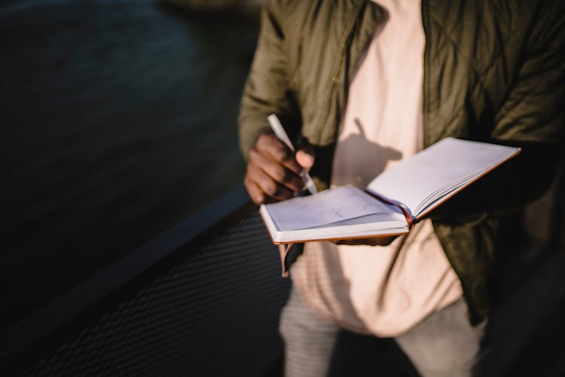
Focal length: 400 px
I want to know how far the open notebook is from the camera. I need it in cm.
39.4 centimetres
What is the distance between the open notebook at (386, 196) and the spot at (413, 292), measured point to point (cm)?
18.3 centimetres
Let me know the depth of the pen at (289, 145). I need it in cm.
45.1 centimetres
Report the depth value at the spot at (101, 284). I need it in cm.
41.2 centimetres
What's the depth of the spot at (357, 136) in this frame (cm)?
48.6 centimetres
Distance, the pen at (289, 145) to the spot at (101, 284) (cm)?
25.0 centimetres
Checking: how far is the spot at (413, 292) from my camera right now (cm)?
50.9 centimetres
